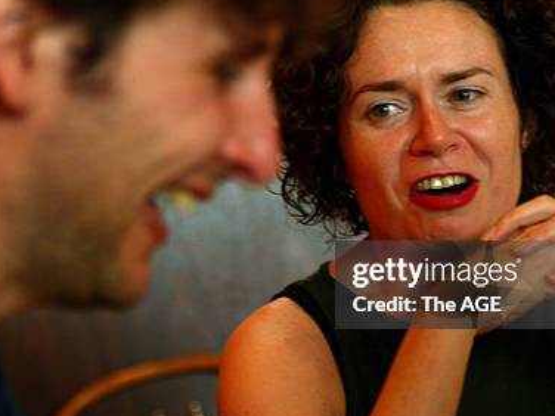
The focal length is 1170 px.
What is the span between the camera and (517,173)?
52.1 inches

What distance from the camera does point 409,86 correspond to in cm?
128

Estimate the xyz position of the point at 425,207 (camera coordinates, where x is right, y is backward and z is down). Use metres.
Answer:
(0.16, -1.27, 0.00)

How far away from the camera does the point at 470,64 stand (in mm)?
1294

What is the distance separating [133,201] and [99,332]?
1215mm

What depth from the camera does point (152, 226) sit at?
0.88 m

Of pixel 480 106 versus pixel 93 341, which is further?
pixel 93 341

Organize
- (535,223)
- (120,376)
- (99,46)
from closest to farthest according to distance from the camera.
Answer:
(99,46)
(535,223)
(120,376)

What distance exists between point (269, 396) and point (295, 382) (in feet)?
0.11

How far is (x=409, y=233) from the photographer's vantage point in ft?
4.23

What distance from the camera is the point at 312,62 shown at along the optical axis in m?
1.34

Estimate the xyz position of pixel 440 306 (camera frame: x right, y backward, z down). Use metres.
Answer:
(0.17, -1.21, 0.10)

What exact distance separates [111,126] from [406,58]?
1.83ft

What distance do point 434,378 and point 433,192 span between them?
0.75ft

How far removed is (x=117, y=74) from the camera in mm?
795

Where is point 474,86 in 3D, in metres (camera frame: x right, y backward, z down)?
(0.22, -1.29, -0.13)

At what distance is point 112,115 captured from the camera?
2.64 feet

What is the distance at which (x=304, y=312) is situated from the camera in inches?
51.7

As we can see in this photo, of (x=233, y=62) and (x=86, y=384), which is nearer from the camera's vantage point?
(x=233, y=62)

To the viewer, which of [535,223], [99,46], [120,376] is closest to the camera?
[99,46]

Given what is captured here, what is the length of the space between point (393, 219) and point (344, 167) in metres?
0.14

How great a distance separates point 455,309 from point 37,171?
21.6 inches

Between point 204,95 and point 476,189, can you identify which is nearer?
point 204,95
